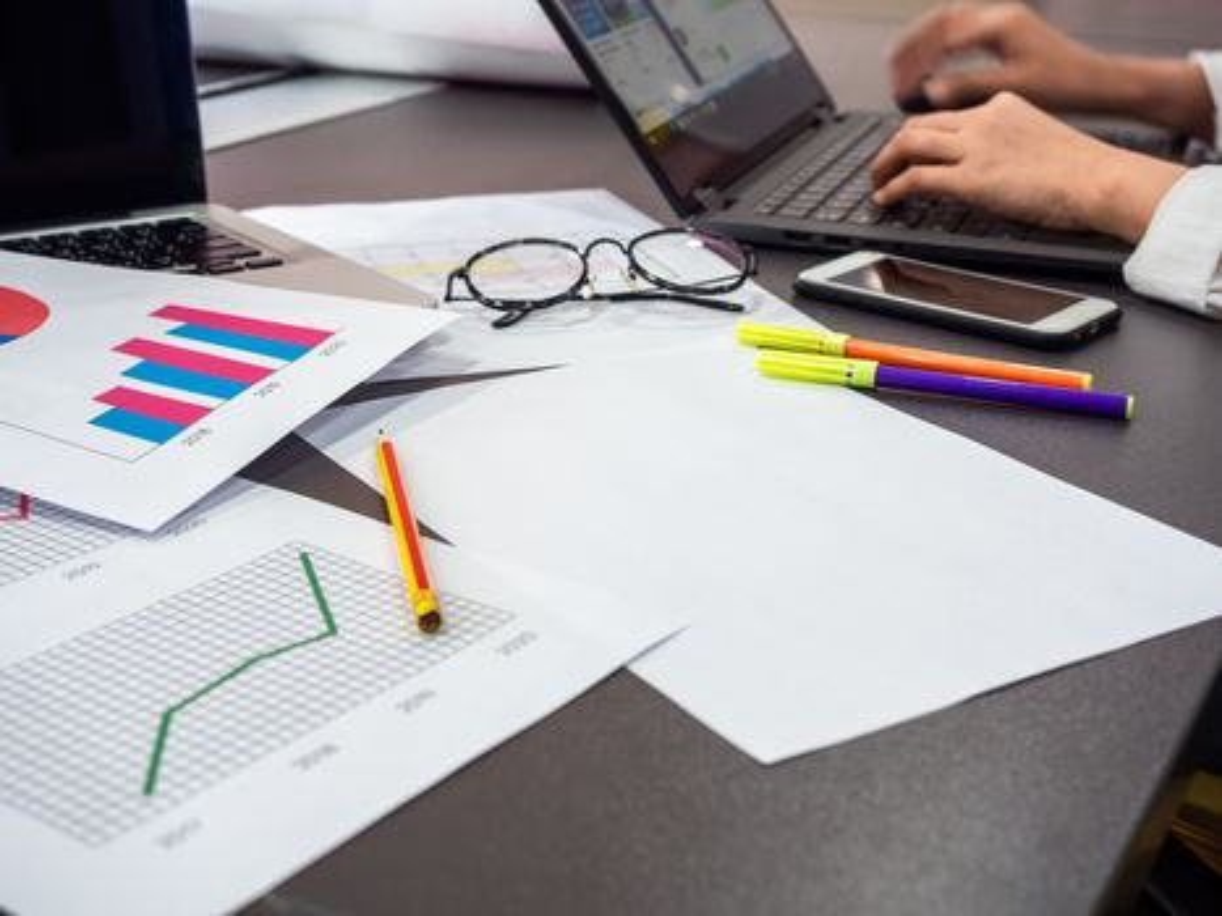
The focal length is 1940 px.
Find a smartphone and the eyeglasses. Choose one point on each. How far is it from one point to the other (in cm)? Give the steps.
Smartphone: at (961, 299), depth: about 76.3 cm
Eyeglasses: at (571, 273), depth: about 82.4 cm
Gap in the image plane: about 15.6 cm
Depth gap = 82.4 - 76.3 = 6.1 cm
Total distance = sqrt(gap in the image plane^2 + depth gap^2) = sqrt(15.6^2 + 6.1^2) = 16.8 cm
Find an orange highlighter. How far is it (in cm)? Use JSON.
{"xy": [904, 354], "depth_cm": 71.3}
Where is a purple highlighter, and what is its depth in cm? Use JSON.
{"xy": [940, 383], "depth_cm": 69.5}
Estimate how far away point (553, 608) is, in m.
0.571
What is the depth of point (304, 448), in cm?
65.6
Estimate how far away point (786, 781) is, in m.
0.520
